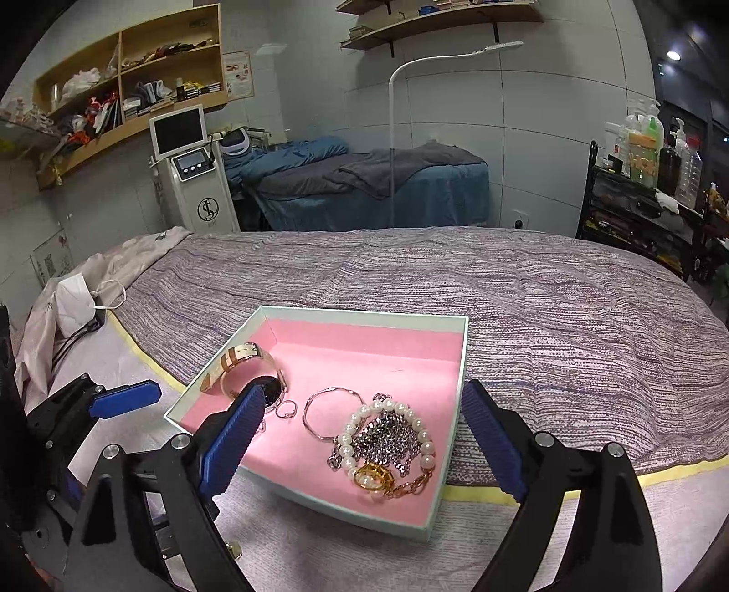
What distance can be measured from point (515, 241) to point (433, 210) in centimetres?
56.8

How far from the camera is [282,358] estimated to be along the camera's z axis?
270 mm

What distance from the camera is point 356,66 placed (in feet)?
4.553

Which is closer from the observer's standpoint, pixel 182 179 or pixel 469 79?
pixel 469 79

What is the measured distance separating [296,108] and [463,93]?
70.32 inches

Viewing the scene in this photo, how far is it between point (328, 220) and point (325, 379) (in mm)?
986

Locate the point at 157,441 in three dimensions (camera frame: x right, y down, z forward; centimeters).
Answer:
(-20.0, 12.9, 19.1)

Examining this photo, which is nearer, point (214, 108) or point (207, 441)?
point (207, 441)

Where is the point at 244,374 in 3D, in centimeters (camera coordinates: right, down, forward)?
(-11.0, 6.2, 23.6)

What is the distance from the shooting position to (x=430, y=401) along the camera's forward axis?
0.652 feet

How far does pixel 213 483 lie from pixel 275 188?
1593mm

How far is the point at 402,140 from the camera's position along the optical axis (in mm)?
1489

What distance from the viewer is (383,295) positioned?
0.329 meters

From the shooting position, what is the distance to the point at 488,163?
1.159m

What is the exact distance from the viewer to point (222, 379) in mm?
198

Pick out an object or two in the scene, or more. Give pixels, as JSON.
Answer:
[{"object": "box", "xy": [460, 346]}]

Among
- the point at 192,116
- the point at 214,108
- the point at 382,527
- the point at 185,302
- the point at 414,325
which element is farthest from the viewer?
the point at 214,108

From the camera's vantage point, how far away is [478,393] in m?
0.100
